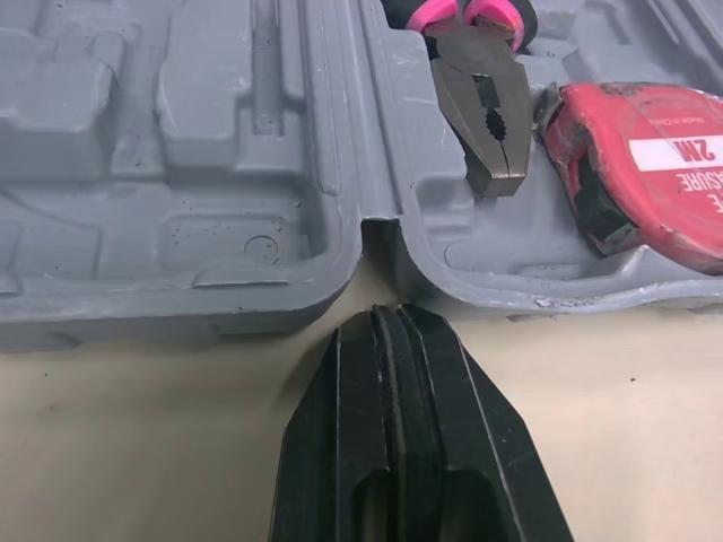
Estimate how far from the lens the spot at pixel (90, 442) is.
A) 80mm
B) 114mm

A) 80mm

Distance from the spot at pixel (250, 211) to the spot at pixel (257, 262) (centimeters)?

1.1cm

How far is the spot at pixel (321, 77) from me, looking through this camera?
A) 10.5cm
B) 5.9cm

A) 10.5cm

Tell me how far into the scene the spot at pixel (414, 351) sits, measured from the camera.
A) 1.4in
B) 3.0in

B) 3.0in

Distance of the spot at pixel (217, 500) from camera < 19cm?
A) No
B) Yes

B) Yes

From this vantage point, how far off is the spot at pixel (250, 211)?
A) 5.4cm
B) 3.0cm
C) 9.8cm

C) 9.8cm

